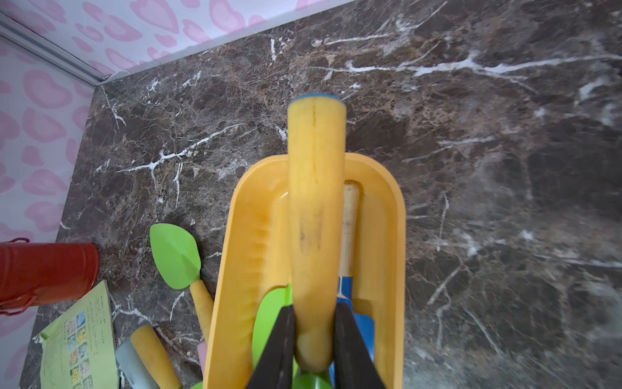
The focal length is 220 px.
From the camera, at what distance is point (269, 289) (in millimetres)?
254

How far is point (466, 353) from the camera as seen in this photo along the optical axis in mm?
187

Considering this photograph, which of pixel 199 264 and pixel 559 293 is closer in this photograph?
pixel 559 293

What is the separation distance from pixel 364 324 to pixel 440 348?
0.07 meters

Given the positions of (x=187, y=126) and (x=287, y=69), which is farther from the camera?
(x=187, y=126)

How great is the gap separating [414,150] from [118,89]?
59.9 centimetres

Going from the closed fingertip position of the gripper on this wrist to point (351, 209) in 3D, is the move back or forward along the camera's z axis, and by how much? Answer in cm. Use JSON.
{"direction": "forward", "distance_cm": 12.7}

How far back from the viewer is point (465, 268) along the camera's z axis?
0.20 meters

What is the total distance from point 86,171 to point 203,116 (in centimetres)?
31.6

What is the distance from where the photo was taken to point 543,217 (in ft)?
0.61

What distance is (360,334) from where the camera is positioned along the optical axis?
74mm

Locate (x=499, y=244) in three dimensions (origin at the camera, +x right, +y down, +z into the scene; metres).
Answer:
(0.170, 0.041, 0.193)

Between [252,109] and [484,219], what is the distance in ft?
1.01

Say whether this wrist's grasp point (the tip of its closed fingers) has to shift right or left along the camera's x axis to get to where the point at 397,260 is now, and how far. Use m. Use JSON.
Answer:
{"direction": "right", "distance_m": 0.064}

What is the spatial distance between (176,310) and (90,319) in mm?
186

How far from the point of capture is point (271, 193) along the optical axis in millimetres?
249

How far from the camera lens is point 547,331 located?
0.17 m

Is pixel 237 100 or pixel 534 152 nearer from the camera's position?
pixel 534 152

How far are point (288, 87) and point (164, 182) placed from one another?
25.0 centimetres

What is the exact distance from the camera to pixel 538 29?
21.3cm

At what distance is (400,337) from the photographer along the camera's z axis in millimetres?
150

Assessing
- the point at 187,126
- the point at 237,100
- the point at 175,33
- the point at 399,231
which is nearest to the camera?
the point at 399,231

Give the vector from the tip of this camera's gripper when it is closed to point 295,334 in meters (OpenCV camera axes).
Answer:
(-0.005, -0.001, -0.012)

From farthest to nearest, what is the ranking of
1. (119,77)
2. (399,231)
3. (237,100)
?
(119,77)
(237,100)
(399,231)

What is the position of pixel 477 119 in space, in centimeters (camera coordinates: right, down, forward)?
(16.9, -7.1, 21.7)

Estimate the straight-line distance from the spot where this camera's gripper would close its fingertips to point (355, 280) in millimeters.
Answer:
141

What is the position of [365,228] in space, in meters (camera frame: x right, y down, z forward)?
(0.060, 0.032, 0.228)
